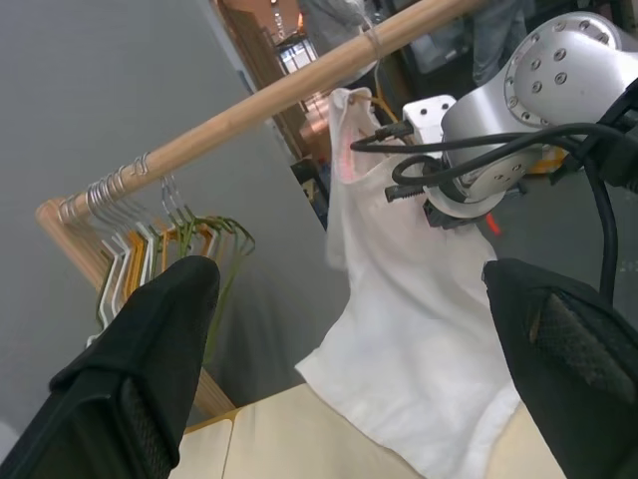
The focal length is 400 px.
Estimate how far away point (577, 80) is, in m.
0.199
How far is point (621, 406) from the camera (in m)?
0.058
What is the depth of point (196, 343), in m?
0.084
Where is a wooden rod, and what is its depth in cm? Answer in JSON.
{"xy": [426, 15], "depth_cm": 29.4}
